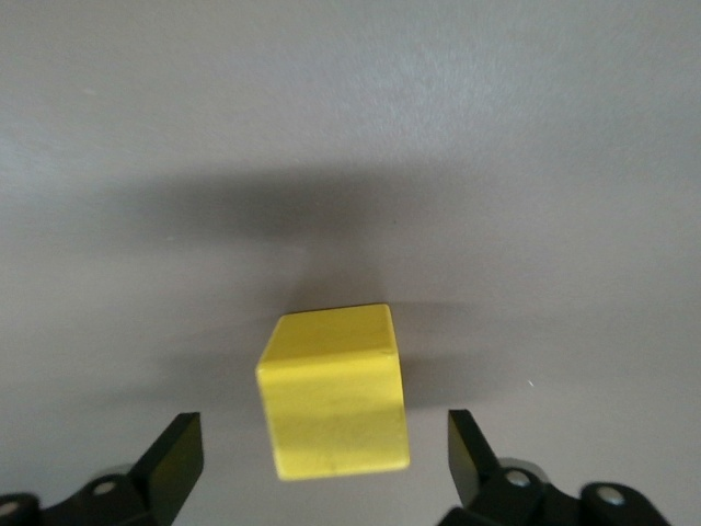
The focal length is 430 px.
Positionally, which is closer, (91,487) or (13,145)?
(91,487)

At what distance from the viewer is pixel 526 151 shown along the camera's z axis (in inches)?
6.68

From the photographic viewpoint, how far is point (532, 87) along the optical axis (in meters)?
0.163

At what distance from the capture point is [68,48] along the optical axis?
0.163 meters

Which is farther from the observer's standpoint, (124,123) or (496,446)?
(496,446)

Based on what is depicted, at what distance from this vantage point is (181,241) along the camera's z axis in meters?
0.184

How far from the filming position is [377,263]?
0.606ft

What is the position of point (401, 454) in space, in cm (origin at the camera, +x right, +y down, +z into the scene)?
(1.8, 7.0, 15.6)

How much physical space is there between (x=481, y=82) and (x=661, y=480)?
0.215 metres

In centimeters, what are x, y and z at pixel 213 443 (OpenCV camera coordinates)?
(-7.1, 9.0, 21.4)

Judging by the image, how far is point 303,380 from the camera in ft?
0.491

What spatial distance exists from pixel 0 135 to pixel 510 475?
22.4 centimetres

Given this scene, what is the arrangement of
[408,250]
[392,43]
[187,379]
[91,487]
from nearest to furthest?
[91,487] → [392,43] → [408,250] → [187,379]

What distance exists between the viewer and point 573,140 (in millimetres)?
168

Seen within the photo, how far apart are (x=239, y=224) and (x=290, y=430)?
8.6cm

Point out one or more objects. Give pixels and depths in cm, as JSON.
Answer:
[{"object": "yellow block", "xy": [335, 390], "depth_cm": 15.0}]

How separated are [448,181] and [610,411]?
138mm

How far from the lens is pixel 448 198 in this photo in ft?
0.577
